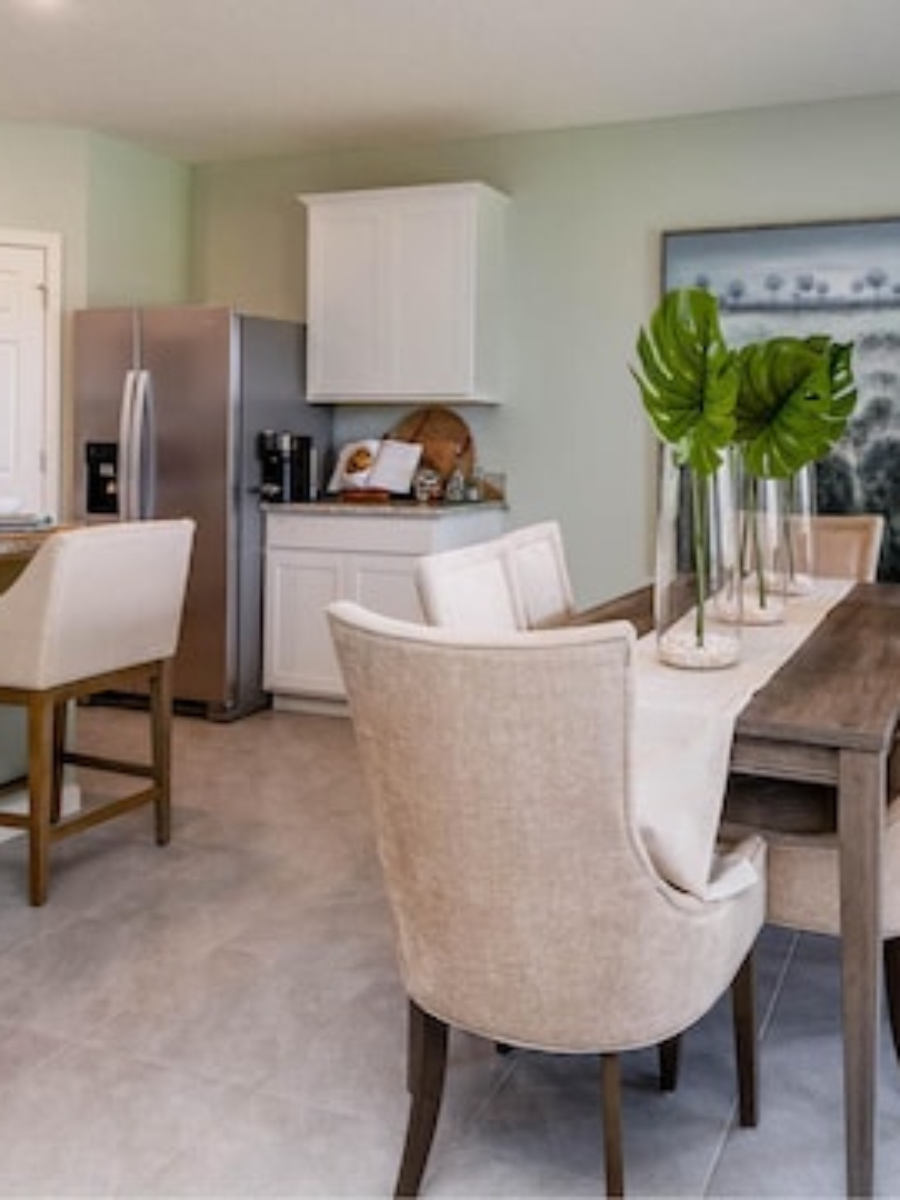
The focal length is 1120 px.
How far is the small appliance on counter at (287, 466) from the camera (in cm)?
509.8
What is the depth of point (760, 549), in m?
2.537
